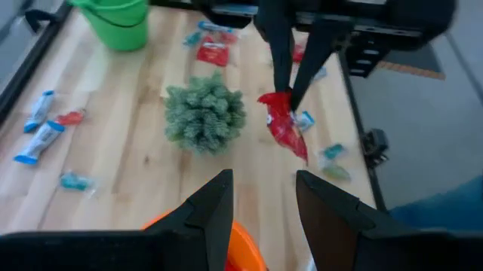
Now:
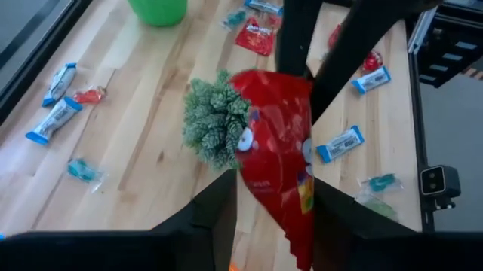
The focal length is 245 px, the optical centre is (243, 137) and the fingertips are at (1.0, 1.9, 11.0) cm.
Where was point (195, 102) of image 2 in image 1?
[173, 104]
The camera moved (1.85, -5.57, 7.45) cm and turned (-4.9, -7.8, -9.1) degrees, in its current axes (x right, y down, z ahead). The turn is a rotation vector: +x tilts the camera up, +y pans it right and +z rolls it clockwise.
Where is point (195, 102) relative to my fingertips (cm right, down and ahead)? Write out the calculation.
Same point in image 1: (173, 104)
Lens distortion: small
Without the rotation = (173, 104) rotated by (4.9, 7.8, 9.1) degrees = (215, 76)
Parallax in y = 76 − 102 = -26 px
Pixels from centre = 76 − 137 = -61 px
Depth = (focal length × move down − pixels from centre × move ahead) / parallax = (245 × (-5.57) − (-61) × 7.45) / (-26) = (-1364.65 − (-454.45)) / (-26) = -910.2 / (-26) = 35.0 cm
Right of the camera = (x − centre x) × depth / focal length = (195 − 243) × 35.0 / 245 = -6.9 cm
Down from the camera = (y − centre y) × depth / focal length = (102 − 137) × 35.0 / 245 = -5.0 cm
Offset = (right, down, depth) − fingertips = (-6.9, -5.0, 35.0) − (1.0, 1.9, 11.0) = (-7.9, -6.9, 24.0) cm
Between the fingers? no
